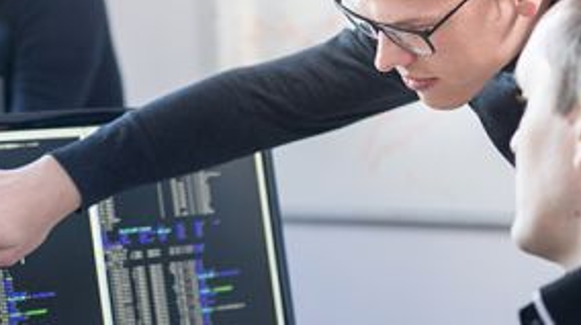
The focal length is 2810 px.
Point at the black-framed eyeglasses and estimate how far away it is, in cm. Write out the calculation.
Pixel: (397, 33)
Opposite edges: (348, 21), (440, 27)
Size in pixels = sqrt((440 - 348)^2 + (27 - 21)^2) = 92 px
Real size ≈ 10.1 cm
Distance = focal length * real size / size in pixels = 2810 * 10.1 / 92 = 308.5 cm
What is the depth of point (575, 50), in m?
2.632
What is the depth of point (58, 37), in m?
4.871
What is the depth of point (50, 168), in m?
3.218
